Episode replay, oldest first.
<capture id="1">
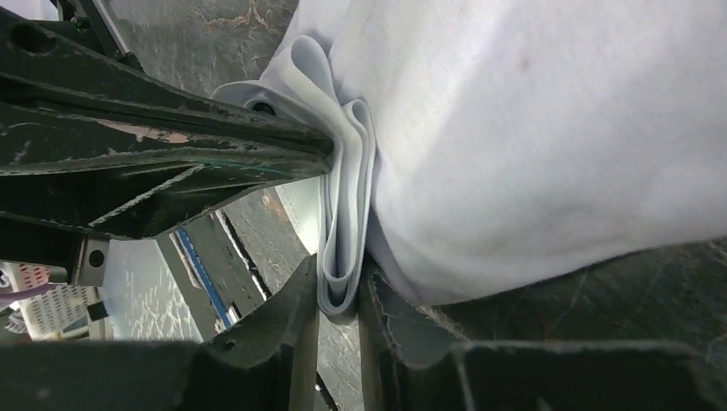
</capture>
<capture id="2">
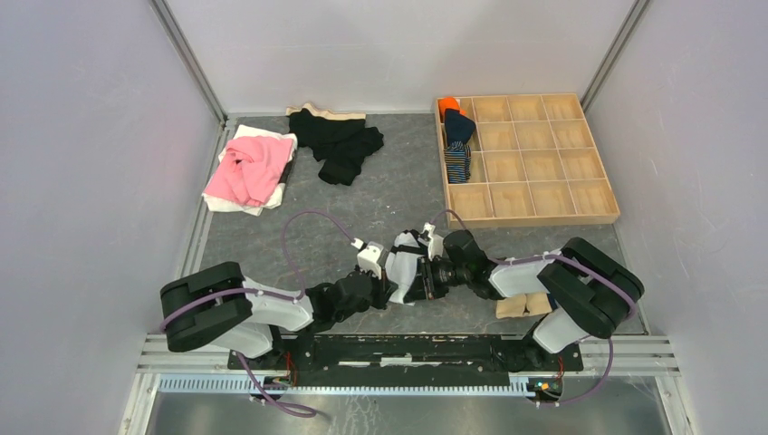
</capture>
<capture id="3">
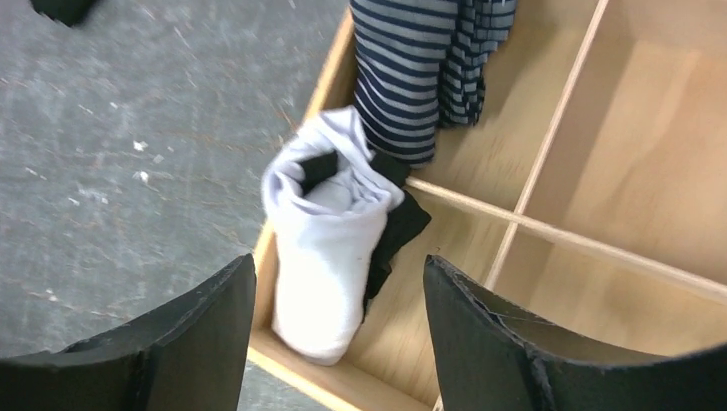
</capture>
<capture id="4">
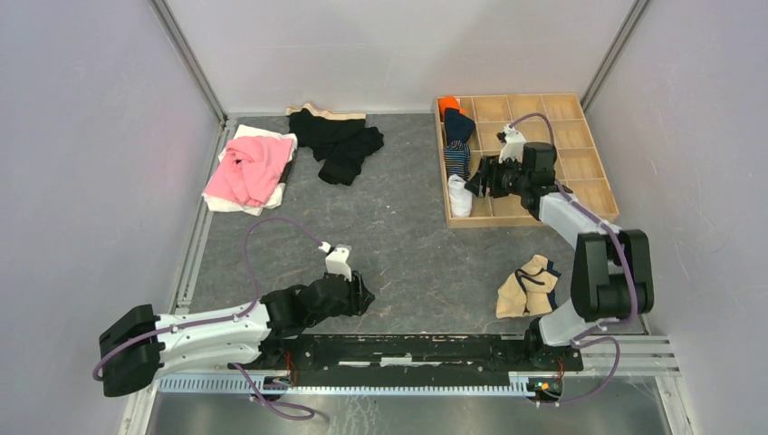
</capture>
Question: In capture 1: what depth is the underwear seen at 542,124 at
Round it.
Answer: around 8 cm

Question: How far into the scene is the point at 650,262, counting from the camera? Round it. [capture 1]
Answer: around 9 cm

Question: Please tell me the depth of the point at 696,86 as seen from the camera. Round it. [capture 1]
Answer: around 7 cm

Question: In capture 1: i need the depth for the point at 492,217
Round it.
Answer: around 9 cm

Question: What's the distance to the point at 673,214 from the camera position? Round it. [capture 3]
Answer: around 21 cm

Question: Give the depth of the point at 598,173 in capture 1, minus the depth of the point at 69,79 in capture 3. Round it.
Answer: -27 cm

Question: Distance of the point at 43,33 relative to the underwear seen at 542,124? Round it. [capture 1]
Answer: around 12 cm

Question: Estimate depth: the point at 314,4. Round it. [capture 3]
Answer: around 29 cm

